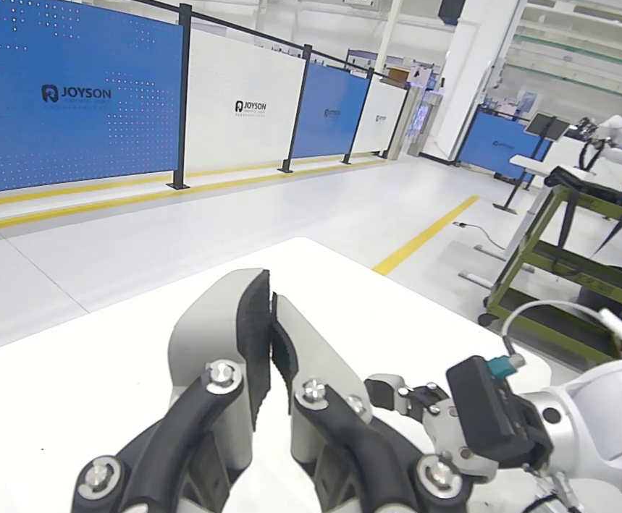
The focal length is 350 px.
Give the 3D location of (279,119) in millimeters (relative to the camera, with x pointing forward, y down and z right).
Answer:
(3535, -1333, -316)

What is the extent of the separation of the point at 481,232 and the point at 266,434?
3.545 metres

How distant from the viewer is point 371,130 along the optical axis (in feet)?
16.297

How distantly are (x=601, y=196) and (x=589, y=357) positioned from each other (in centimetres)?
82.4

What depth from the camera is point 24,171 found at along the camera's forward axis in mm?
1760

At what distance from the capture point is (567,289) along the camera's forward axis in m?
2.672

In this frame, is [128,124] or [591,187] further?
[128,124]

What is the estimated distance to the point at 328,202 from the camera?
3.156 metres

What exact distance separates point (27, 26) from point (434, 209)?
346.5cm

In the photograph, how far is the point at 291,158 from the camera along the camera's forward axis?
156.64 inches

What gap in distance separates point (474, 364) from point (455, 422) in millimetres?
94

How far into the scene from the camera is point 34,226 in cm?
167.1

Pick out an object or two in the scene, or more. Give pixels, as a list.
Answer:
- green cart (602, 242)

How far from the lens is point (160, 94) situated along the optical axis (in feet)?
7.546

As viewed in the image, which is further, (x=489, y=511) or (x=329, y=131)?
(x=329, y=131)

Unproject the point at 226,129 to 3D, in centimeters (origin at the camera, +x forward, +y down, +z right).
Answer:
(297.8, -105.3, -70.9)

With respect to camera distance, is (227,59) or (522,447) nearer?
(522,447)

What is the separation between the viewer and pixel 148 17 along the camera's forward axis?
2160 millimetres
